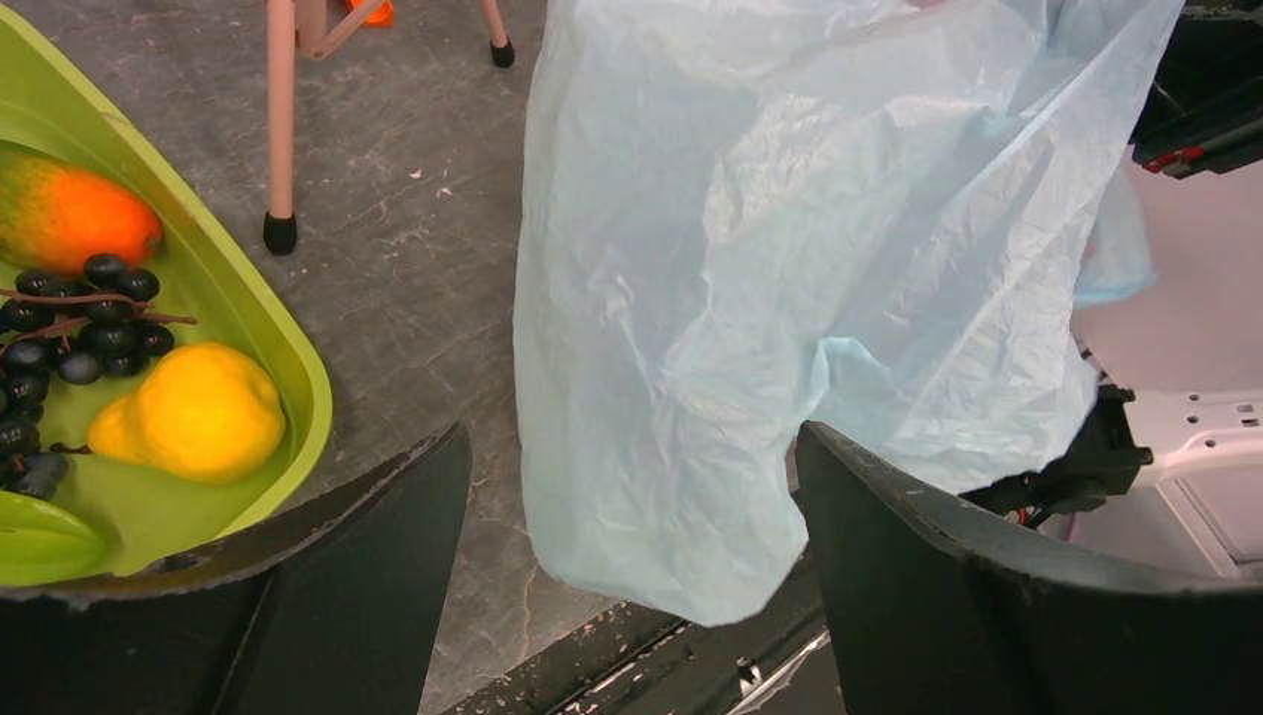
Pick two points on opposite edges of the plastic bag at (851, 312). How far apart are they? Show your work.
True size ≈ 19.9 cm
Edge pixels: (516, 312), (1070, 312)
Apparent size = 1070 − 516 = 554 px
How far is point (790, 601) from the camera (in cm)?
46.9
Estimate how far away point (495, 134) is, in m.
0.543
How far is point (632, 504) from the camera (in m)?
0.220
